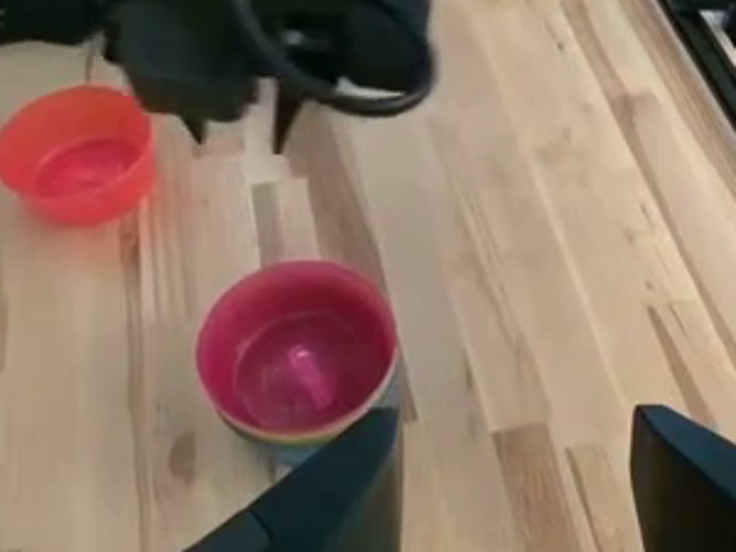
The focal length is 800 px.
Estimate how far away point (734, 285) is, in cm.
60.1
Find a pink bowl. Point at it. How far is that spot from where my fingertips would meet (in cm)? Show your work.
Where the fingertips would meet: at (528, 438), depth ~ 10.9 cm
Pink bowl: at (295, 347), depth ~ 52.0 cm
Forward = object depth - fingertip depth = 52.0 - 10.9 = 41.1 cm
Right of the fingertips ~ -11.2 cm
Down from the fingertips ~ 1.0 cm
Distance = sqrt(forward**2 + right**2 + down**2) = sqrt(41.1**2 + (-11.2)**2 + 1.0**2) = 42.6 cm
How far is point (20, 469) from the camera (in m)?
0.51
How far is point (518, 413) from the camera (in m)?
0.54
